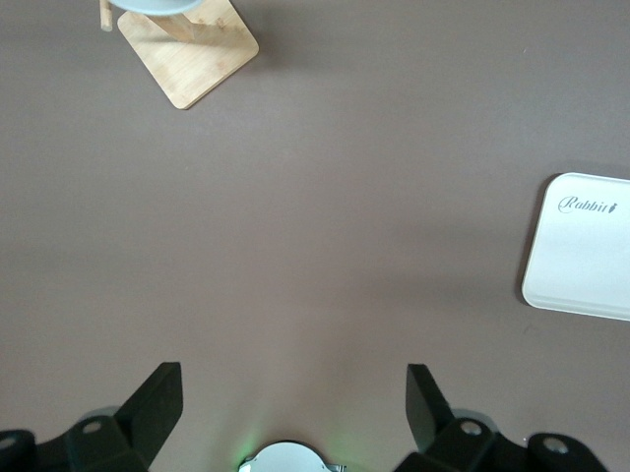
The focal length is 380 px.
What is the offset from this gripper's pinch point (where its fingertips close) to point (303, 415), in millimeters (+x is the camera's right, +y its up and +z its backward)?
(-16, -258, -529)

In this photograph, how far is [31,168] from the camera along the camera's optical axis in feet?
2.070

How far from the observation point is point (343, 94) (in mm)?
583

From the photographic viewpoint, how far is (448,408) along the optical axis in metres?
0.118

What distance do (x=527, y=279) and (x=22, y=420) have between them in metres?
0.955

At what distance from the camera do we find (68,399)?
713 millimetres

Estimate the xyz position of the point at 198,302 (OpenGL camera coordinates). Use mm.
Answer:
(-208, -108, -661)

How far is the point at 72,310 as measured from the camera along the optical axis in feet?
2.220

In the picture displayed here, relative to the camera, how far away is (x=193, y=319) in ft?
2.191

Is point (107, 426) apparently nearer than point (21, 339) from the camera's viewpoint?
Yes

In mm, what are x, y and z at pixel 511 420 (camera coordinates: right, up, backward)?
(344, -321, -673)

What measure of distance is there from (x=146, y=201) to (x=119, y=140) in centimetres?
10.5

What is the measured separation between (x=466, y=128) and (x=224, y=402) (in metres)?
0.626

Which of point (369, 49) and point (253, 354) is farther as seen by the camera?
point (253, 354)

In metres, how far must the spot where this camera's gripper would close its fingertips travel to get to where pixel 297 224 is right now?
0.470

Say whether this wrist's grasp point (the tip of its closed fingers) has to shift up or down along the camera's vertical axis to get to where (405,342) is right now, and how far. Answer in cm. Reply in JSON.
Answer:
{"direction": "down", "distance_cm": 11.4}

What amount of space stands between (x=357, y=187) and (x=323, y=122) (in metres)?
0.114

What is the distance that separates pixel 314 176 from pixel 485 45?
0.319m

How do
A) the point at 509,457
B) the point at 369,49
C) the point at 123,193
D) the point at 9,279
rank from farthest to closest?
the point at 9,279 > the point at 123,193 > the point at 369,49 > the point at 509,457

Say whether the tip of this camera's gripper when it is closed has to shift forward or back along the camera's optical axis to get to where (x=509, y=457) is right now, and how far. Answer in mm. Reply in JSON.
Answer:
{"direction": "back", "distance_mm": 64}

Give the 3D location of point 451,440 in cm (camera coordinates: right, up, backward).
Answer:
(3.6, -5.4, -10.2)

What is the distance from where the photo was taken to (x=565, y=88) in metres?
0.564

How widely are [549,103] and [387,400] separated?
21.76 inches

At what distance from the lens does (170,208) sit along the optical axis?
0.632 m

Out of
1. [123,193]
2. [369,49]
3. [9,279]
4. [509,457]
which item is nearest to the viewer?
[509,457]

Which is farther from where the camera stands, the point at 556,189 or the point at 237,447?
the point at 237,447

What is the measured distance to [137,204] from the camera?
63.3 cm
